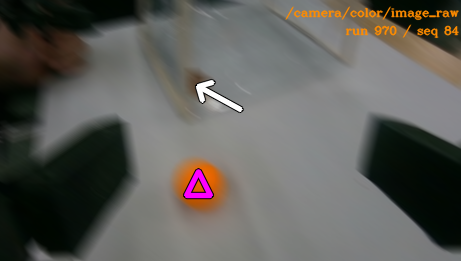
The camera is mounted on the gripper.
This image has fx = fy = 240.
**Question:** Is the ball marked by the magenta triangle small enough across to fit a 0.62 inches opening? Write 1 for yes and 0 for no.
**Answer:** 0

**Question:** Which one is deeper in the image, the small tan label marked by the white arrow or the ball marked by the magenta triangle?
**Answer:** The small tan label

